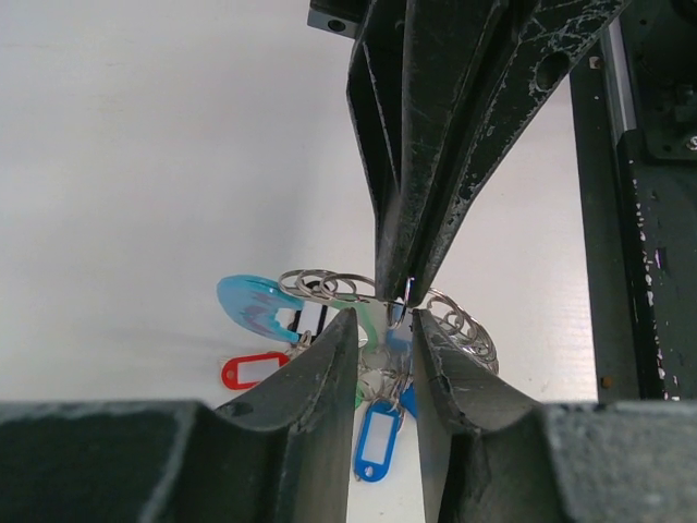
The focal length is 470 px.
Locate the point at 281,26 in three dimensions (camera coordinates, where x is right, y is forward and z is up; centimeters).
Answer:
(-6.5, 47.4, 23.3)

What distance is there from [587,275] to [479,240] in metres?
0.081

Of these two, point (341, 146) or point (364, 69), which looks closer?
point (364, 69)

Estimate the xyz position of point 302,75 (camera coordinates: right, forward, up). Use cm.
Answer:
(-4.2, 44.2, 17.2)

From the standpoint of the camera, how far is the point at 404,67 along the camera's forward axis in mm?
110

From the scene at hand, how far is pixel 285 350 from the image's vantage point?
13.15 inches

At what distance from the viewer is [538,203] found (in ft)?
1.158

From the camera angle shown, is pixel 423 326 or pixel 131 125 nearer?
pixel 423 326

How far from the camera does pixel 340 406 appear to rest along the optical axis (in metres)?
0.092

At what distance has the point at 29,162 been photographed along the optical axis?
1.452ft

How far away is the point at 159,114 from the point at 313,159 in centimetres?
15.7

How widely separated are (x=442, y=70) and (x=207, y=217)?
1.028 ft

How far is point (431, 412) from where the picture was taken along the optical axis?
0.264 feet

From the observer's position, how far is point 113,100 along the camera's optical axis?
0.462 metres

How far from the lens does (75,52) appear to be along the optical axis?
1.633 ft

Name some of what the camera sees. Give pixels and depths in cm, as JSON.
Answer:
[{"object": "black rail", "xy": [687, 274], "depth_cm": 30.8}]

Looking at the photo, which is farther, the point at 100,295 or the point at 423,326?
the point at 100,295

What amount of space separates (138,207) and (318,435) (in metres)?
0.385
